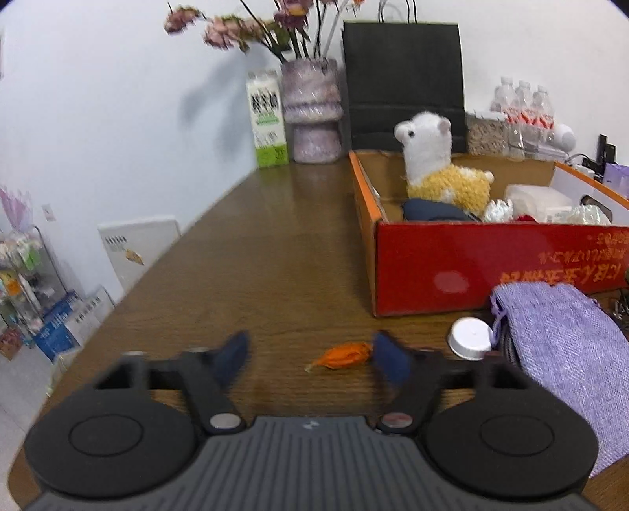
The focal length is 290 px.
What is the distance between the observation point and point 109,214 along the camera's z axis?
3.032 ft

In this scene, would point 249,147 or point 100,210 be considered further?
point 100,210

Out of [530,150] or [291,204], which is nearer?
[291,204]

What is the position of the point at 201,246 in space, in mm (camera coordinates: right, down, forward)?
(-131, -19, 331)

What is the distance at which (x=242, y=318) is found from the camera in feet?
0.713

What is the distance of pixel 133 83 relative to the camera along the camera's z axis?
0.661m

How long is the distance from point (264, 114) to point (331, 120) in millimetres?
152

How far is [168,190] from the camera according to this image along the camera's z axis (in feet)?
2.769

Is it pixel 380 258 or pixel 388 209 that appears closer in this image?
pixel 380 258

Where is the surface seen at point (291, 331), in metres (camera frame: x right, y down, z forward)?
(-0.014, 0.048, 0.200)

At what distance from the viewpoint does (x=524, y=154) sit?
503mm

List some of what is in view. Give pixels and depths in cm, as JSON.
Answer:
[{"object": "table", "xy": [275, 244], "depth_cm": 31.4}, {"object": "orange dried husk", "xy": [341, 355], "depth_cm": 16.4}]

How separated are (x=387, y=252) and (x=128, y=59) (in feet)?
3.255

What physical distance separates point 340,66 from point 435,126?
0.446 metres

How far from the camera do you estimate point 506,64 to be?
1.650ft

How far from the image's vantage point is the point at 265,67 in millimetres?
623

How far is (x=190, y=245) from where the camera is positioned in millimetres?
338

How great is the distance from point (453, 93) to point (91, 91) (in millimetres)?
1109
